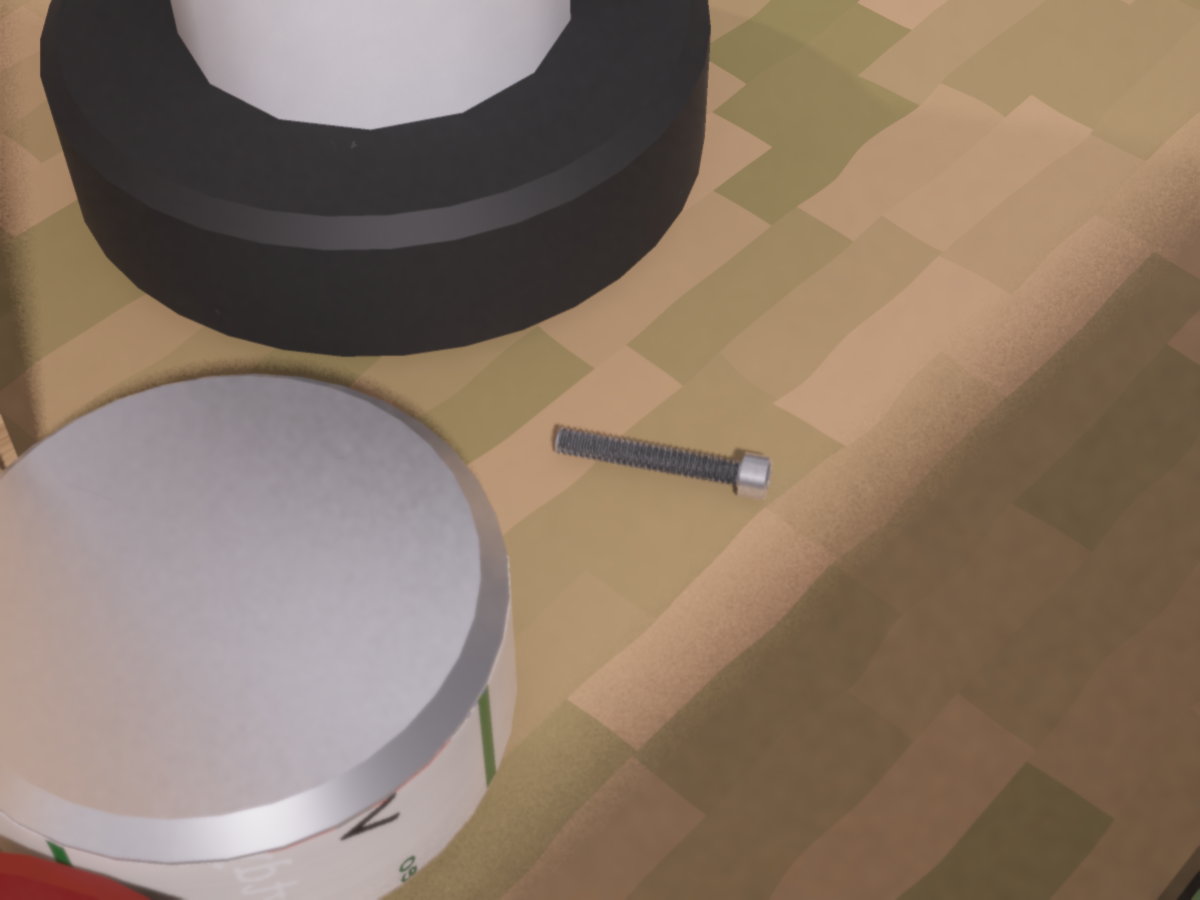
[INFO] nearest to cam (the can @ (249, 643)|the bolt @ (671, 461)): can
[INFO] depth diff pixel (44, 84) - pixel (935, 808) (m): 0.059
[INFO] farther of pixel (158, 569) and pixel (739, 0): pixel (739, 0)
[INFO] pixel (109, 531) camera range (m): 0.264
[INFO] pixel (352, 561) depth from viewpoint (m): 0.260
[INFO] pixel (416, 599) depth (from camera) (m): 0.256
